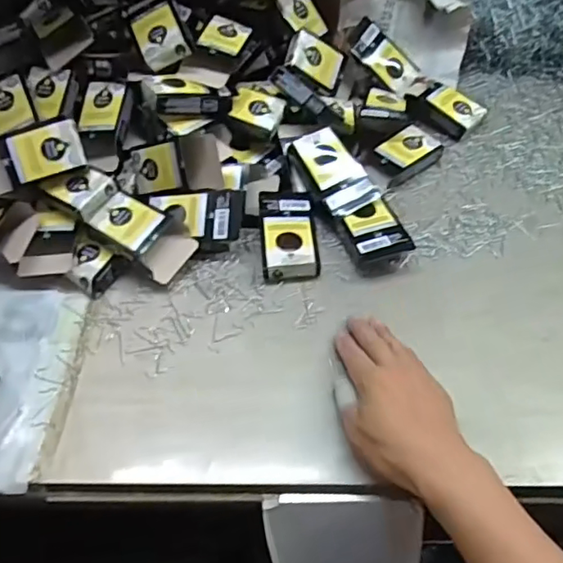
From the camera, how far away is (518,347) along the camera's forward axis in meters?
0.518

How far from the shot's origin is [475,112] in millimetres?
680

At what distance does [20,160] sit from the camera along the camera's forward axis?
1.788ft

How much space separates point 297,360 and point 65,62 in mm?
403

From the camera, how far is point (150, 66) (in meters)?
0.612

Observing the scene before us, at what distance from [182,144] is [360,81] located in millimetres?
286

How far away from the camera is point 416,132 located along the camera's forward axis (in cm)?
65.7

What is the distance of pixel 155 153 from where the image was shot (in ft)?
1.932

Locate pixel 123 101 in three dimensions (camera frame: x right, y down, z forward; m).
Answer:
(-0.164, -0.188, 0.597)

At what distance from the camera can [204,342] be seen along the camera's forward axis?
51.4 centimetres

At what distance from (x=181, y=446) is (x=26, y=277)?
24.0cm

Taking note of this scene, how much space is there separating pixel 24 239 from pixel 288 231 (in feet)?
0.835

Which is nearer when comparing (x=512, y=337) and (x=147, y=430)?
(x=147, y=430)

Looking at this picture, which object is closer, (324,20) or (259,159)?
(259,159)

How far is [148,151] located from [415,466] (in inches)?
15.97

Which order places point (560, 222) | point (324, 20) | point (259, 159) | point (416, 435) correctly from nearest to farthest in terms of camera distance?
1. point (416, 435)
2. point (560, 222)
3. point (259, 159)
4. point (324, 20)

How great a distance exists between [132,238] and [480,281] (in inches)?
13.17

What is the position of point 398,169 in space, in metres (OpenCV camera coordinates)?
(0.128, -0.123, 0.629)

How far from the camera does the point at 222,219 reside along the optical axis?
1.856 feet

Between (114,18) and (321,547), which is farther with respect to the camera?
(114,18)

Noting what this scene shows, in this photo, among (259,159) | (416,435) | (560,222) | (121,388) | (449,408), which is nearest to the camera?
(416,435)

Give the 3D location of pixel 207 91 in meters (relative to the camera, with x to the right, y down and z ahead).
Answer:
(-0.079, -0.204, 0.613)

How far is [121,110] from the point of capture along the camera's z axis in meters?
0.597
